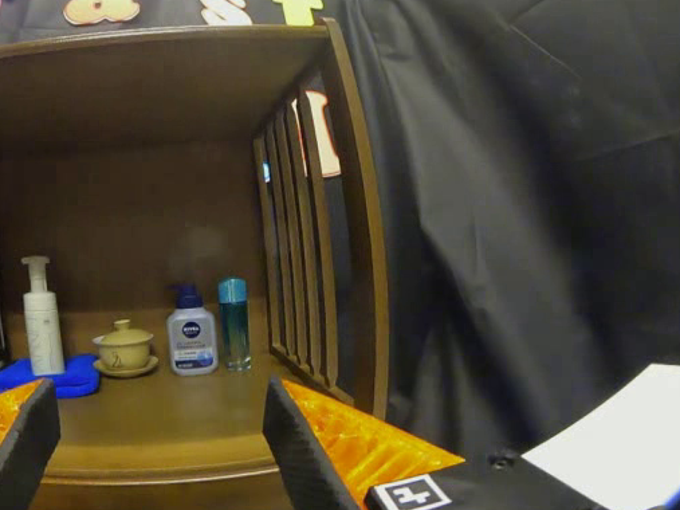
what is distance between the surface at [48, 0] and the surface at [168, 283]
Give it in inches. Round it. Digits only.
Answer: 51
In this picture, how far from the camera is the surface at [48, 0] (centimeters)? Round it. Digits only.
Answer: 99
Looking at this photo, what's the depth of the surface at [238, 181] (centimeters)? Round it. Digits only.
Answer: 64
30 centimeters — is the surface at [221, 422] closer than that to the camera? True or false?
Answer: False
